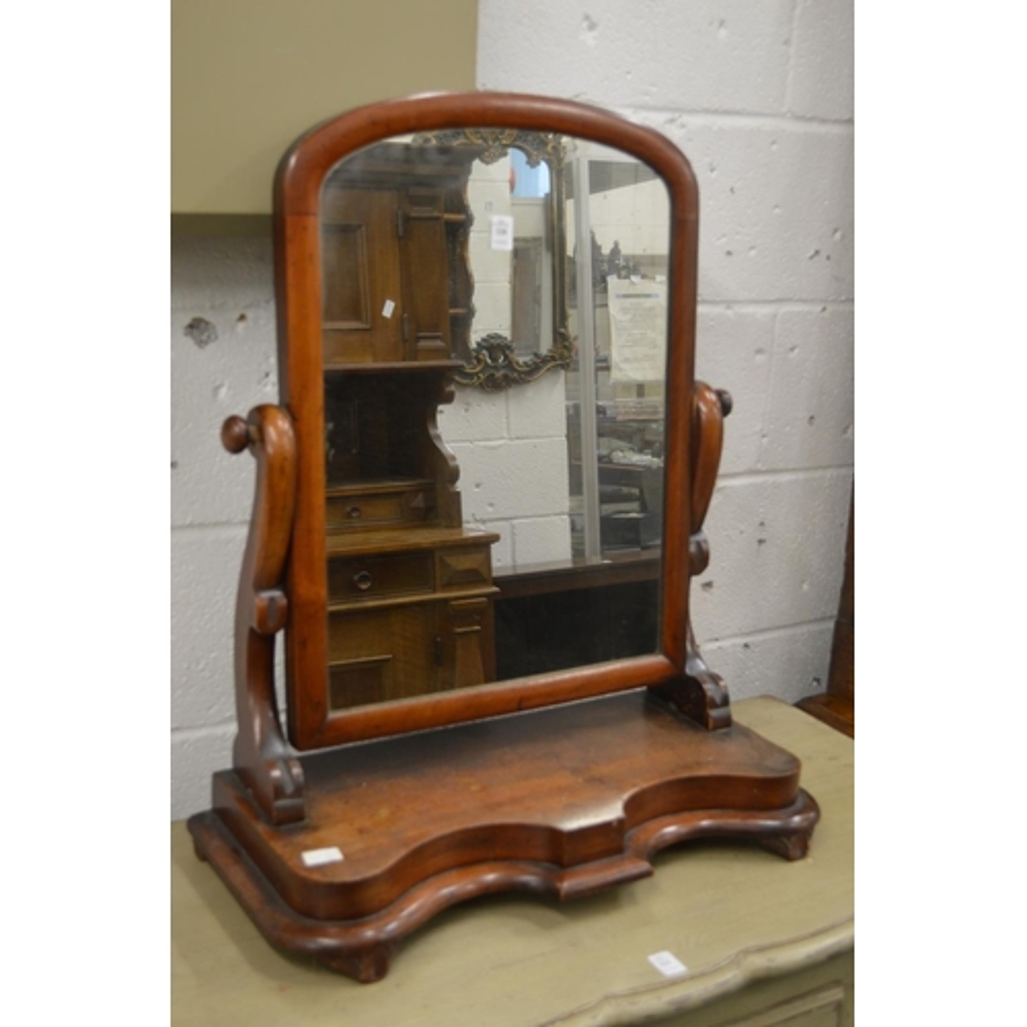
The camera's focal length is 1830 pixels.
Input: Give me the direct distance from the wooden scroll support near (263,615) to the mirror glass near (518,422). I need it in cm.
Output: 34.0 cm
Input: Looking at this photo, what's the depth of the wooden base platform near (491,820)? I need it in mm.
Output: 1749 mm
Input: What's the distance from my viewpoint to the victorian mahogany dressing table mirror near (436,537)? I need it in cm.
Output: 186.8 cm
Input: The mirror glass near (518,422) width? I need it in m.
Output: 0.343 m
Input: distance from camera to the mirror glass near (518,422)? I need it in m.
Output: 1.892 m
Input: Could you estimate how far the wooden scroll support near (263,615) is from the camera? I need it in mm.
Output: 1754 mm
